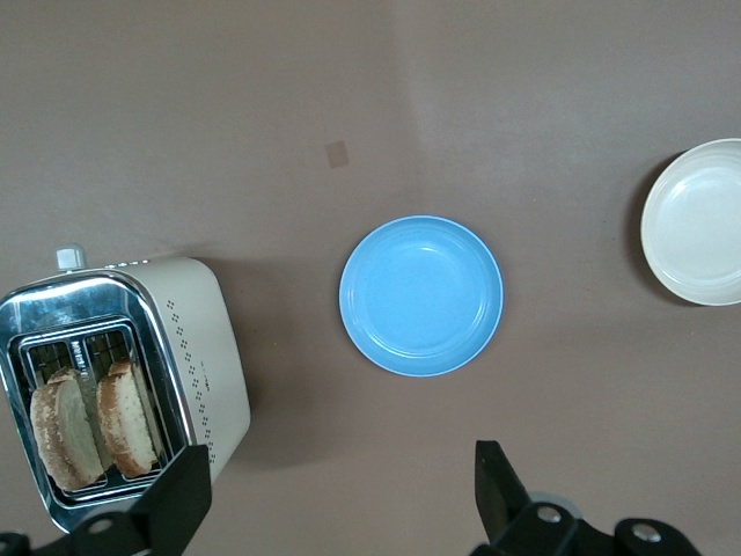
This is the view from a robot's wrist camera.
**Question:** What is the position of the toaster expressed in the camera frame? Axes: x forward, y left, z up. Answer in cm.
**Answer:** (39.7, 19.4, -2.7)

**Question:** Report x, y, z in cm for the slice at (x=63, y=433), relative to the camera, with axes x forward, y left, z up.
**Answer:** (36.3, 25.4, -12.3)

